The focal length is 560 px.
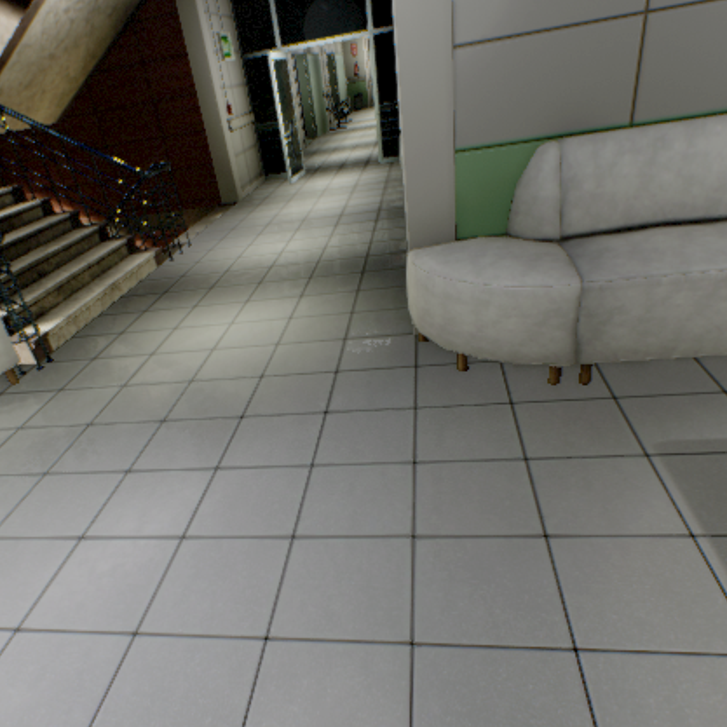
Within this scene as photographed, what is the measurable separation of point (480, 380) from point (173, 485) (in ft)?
5.89

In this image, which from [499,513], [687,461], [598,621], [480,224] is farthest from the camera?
[480,224]

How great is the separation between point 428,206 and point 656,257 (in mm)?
1297

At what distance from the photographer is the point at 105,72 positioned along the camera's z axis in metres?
8.98

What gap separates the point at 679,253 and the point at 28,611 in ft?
10.9

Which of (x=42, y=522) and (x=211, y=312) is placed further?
(x=211, y=312)

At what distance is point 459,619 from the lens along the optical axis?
71.6 inches

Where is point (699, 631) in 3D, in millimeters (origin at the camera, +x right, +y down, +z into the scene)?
(1031, 835, 1714)

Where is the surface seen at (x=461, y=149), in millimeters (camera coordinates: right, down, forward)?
(541, -1198, 3463)

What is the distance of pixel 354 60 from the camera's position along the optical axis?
2495cm

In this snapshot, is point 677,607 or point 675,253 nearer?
point 677,607

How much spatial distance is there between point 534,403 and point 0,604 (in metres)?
2.65

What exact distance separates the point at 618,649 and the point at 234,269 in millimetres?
5215

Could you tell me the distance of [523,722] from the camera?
1490 millimetres

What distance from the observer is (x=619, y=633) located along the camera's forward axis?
1.73 metres

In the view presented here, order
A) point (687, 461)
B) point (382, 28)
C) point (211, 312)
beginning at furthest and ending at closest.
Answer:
1. point (382, 28)
2. point (211, 312)
3. point (687, 461)

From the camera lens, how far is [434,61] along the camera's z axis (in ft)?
10.7

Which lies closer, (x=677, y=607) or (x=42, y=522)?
(x=677, y=607)

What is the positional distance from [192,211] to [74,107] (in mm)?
2351

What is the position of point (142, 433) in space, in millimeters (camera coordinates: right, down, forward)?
(-1309, 419, 3159)

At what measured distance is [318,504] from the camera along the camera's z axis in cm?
243

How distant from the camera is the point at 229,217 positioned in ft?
28.4

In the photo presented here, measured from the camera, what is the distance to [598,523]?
7.12 ft
